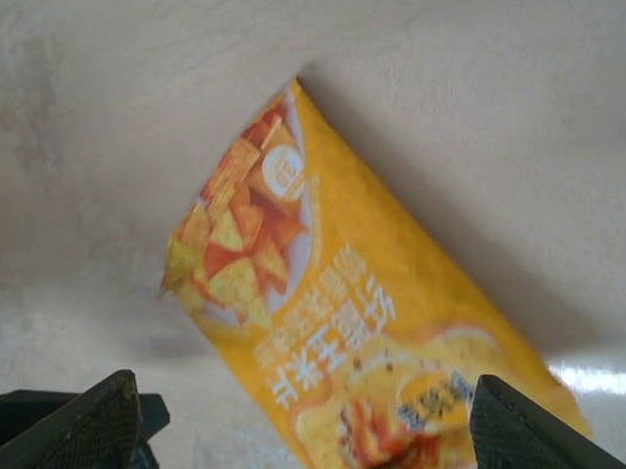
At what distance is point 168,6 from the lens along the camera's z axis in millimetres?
208

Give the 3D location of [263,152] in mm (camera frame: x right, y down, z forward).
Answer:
(-19, -31, 181)

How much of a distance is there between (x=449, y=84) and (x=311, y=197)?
0.058 m

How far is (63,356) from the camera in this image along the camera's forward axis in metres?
0.355

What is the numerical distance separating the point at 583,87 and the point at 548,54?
0.53 inches

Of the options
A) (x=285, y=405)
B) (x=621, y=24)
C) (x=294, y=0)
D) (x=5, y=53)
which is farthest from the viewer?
(x=5, y=53)

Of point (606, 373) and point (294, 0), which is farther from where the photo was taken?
point (294, 0)

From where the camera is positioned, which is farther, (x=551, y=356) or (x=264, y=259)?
(x=264, y=259)

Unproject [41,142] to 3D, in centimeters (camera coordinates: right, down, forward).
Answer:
(-17.1, -5.8, 29.3)

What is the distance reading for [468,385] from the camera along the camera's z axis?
0.481 ft

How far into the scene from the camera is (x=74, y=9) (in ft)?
0.796

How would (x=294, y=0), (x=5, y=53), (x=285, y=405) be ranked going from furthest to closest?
(x=5, y=53)
(x=285, y=405)
(x=294, y=0)

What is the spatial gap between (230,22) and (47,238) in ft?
0.710

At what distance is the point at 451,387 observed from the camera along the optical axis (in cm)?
15.0

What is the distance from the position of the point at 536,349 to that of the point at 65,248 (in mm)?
284

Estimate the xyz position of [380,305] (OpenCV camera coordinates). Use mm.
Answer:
(23, 24, 161)

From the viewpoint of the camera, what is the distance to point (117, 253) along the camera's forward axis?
0.280 meters

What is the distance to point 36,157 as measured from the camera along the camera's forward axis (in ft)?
0.988

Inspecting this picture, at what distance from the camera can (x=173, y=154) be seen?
0.759ft

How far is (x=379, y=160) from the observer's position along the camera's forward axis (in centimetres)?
17.3

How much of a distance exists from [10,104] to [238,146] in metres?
0.204

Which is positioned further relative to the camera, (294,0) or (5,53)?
(5,53)

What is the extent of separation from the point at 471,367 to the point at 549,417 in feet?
0.236
